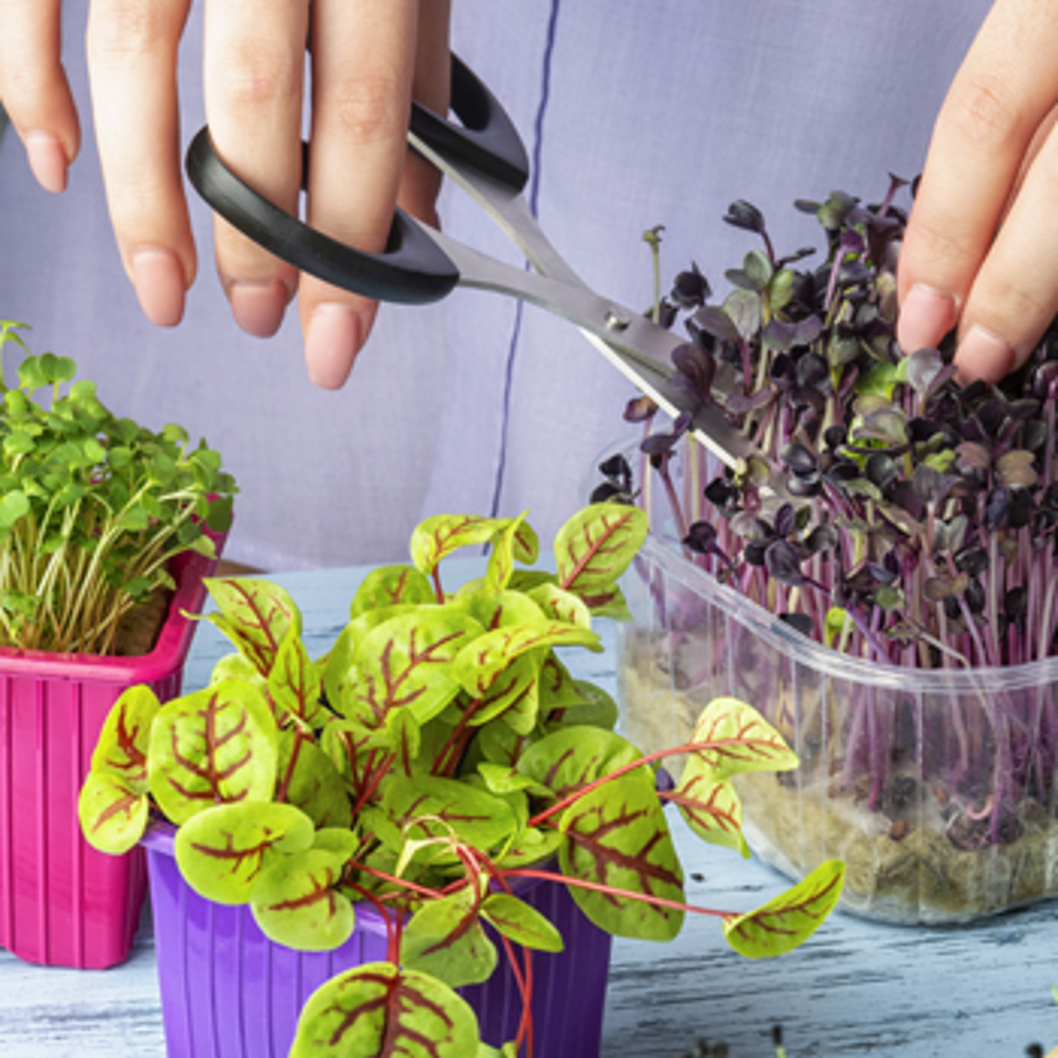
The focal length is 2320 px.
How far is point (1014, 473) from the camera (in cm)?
46.2
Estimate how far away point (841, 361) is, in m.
0.49
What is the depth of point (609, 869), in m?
0.42
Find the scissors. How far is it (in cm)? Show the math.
Position in the image: (470, 267)
Opposite edges: (197, 134), (748, 442)
Apparent size = sqrt((748 - 197)^2 + (442 - 134)^2) = 631 px
True size: about 13.4 cm
Depth = focal length * true size / apparent size = 2320 * 13.4 / 631 = 49.3 cm
